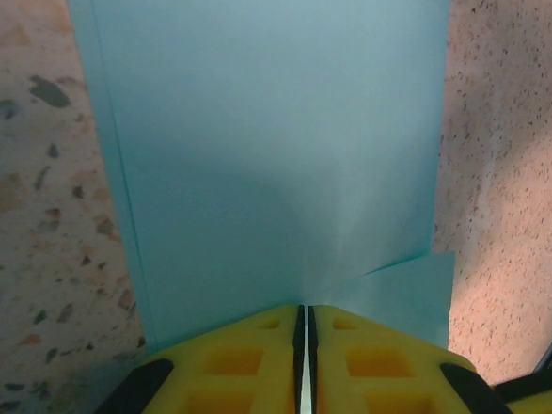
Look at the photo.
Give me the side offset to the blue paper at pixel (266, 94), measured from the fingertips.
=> Best guess: 0.008 m to the left.
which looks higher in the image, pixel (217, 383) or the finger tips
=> The finger tips are higher in the image.
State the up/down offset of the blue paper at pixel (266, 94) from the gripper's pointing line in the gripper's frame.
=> Looks like 0.056 m up.
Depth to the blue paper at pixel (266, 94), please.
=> Somewhere near 0.074 m.
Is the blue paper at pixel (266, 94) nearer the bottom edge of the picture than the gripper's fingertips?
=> No.
